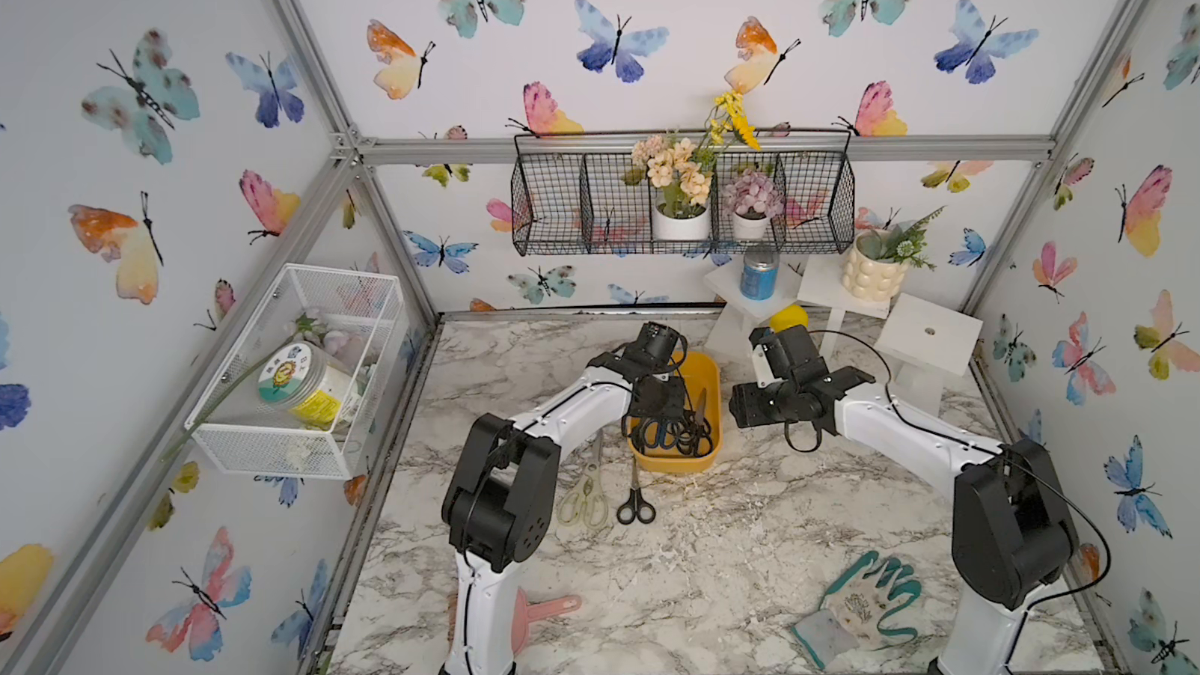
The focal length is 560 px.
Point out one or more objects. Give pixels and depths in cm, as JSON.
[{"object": "round green labelled tin", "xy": [313, 385], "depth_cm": 64.4}, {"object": "green white work glove", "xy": [851, 614], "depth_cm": 82.8}, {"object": "purple flowers in white pot", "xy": [751, 198], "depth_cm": 89.7}, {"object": "cream flowers in white pot", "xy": [679, 175], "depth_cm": 82.3}, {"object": "yellow artificial flower stem", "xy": [730, 115], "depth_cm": 83.3}, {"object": "succulent in cream bubble pot", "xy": [877, 262], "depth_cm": 87.9}]
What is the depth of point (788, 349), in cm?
73.3
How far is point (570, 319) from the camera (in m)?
1.252
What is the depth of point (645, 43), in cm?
85.8
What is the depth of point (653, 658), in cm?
80.9
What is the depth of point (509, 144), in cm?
92.4
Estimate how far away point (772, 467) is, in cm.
100.7
